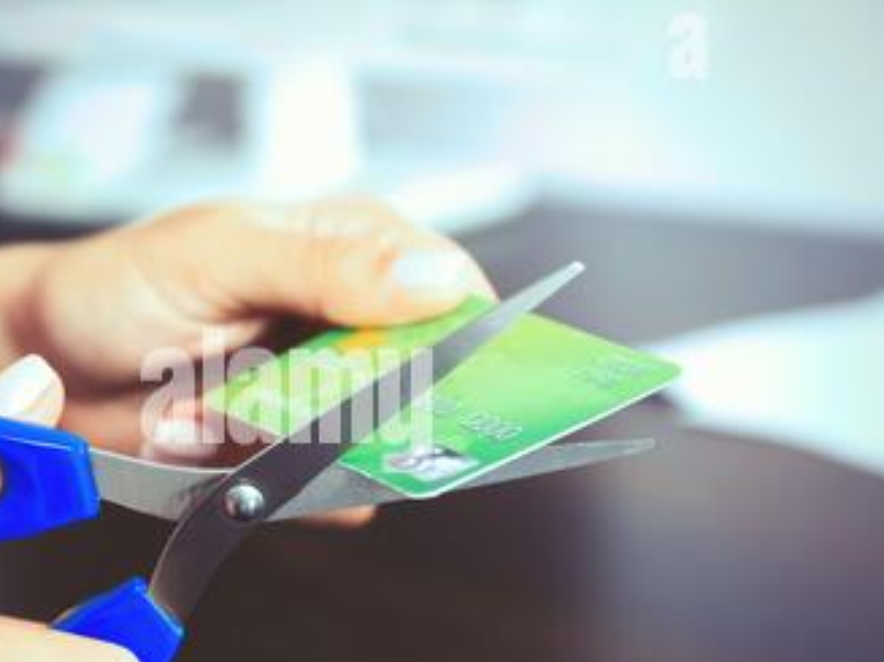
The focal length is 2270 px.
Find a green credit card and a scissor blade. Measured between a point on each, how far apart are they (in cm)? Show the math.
Green credit card: at (460, 406), depth ≈ 40.2 cm
Scissor blade: at (320, 452), depth ≈ 39.9 cm
Gap across the image ≈ 2.6 cm
Depth gap = 40.2 - 39.9 = 0.3 cm
Straight-line distance = sqrt(gap across the image^2 + depth gap^2) = sqrt(2.6^2 + 0.3^2) = 2.6 cm
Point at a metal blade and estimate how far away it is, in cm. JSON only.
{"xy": [325, 487], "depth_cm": 40.4}
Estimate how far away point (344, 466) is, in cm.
40.0
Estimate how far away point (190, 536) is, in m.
0.407
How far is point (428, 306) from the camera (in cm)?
44.3
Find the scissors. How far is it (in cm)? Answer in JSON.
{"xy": [185, 490], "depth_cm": 41.2}
